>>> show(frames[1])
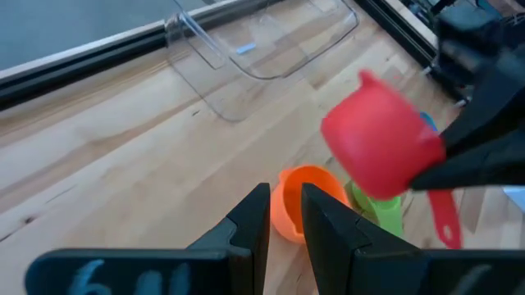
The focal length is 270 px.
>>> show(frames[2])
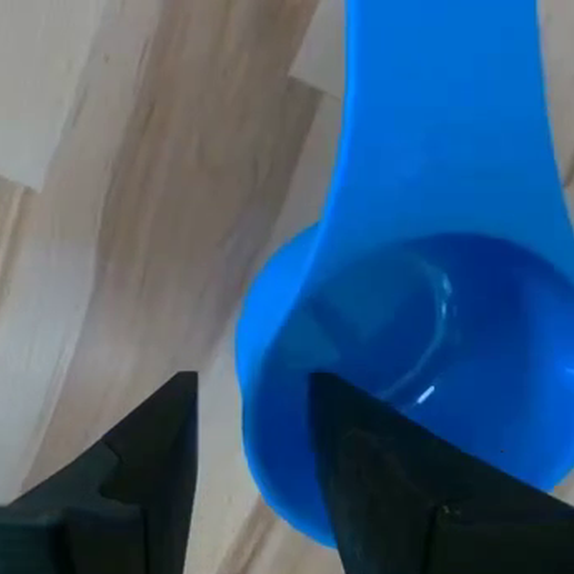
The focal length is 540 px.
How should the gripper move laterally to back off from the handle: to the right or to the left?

left

